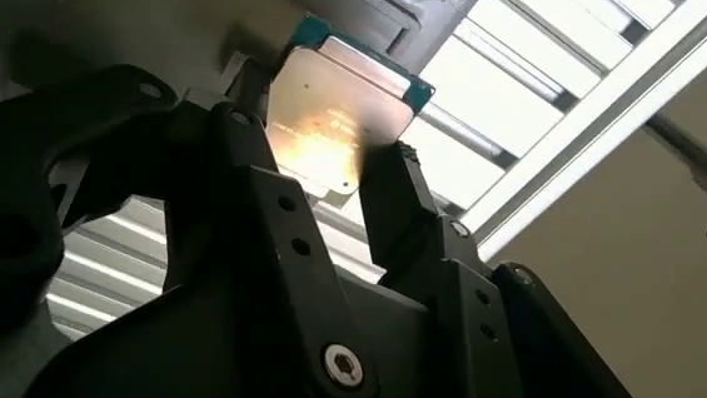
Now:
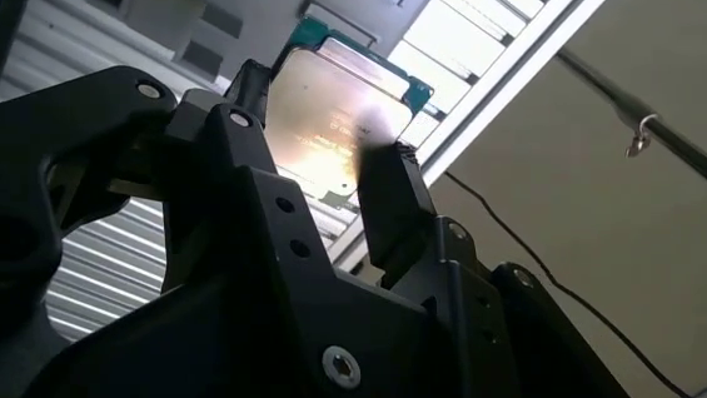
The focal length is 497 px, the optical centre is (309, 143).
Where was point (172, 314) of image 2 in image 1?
on the gripper
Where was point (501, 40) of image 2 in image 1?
[558, 103]
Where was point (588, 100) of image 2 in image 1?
hidden
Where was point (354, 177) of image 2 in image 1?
moved
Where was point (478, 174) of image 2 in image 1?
hidden
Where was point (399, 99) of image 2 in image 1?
moved
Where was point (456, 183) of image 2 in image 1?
hidden
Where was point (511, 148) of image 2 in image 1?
hidden
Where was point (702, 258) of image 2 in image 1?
out of view
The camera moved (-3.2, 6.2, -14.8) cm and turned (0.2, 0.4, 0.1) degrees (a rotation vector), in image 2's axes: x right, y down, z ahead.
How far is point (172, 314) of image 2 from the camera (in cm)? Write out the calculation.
Same point in image 1: it moves with the camera, so can't triangulate
Depth ≈ 6.7 cm
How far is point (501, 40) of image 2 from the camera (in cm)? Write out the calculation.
Same point in image 1: (558, 103)
Lens distortion: small
Without the rotation = (558, 103) rotated by (-0.2, -0.4, -0.1) degrees = (554, 104)
Shift in y = 104 - 40 = 64 px
Pixels from centre = 104 - 143 = -39 px
Depth = (focal length × move down - pixels from centre × move ahead) / shift = (497 × 6.2 - (-39) × (-14.8)) / 64 = (3081.4 - 577.2) / 64 = 2504.2 / 64 = 39.1 cm
